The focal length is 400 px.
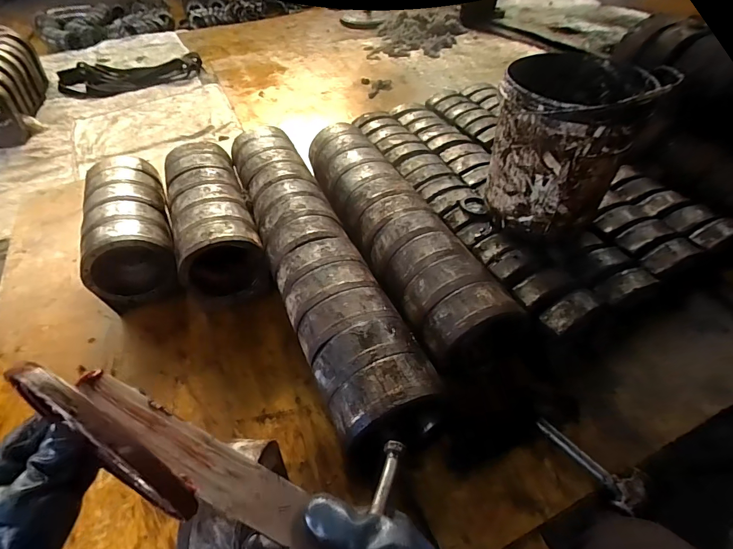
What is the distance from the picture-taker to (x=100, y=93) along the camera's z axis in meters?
2.164

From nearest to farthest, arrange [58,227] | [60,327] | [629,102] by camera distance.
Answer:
[629,102], [60,327], [58,227]

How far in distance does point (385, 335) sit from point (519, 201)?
0.455m

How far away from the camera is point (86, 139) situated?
1830 millimetres

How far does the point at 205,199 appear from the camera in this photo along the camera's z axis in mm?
1091

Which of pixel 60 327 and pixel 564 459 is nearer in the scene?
pixel 564 459

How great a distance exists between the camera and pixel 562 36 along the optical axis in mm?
2234

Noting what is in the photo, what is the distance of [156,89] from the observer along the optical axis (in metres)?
2.154

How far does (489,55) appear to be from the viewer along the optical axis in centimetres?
216.4

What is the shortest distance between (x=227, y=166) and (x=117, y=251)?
1.339 ft

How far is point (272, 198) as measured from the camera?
1.089 meters

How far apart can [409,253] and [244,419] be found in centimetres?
53.4

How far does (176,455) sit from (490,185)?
921 millimetres

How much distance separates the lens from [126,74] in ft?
7.496

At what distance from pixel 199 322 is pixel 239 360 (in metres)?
0.172

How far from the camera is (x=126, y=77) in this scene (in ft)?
7.425

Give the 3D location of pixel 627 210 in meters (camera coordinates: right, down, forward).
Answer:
(0.681, -0.168, 1.044)

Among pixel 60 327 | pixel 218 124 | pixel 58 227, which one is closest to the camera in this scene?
pixel 60 327

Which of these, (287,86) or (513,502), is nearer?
(513,502)

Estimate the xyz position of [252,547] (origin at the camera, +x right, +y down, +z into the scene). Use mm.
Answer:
(-73, 175, 256)

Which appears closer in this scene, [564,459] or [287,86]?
[564,459]

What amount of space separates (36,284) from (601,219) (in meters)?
1.623

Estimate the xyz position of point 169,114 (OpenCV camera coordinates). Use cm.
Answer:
(-95.2, -77.5, 193.6)
